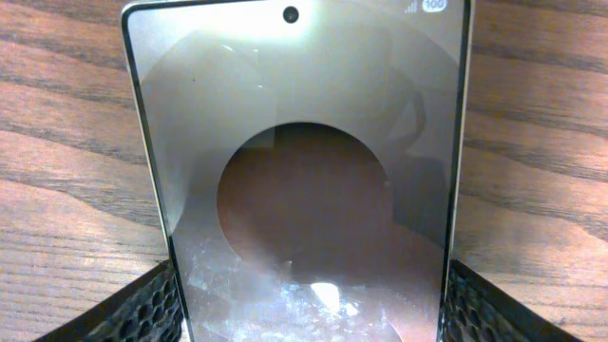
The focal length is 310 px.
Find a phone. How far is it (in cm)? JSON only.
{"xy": [300, 93], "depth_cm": 6.9}
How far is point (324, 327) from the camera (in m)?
0.090
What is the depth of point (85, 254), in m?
0.093
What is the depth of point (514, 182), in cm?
8.5
